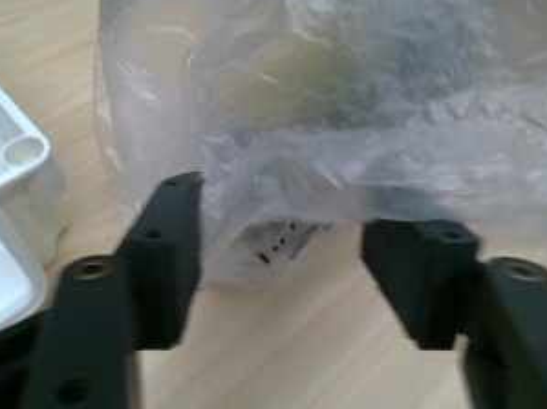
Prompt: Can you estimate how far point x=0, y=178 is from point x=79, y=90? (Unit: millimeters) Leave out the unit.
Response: 165

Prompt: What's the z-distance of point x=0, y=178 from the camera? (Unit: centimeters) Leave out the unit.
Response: 14.4

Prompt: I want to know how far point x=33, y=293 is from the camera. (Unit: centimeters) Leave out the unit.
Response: 17.2

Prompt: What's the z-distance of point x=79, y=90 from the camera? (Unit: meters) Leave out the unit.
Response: 0.286

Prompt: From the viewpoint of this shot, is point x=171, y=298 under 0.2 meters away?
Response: yes

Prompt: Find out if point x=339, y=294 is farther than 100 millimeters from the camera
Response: yes

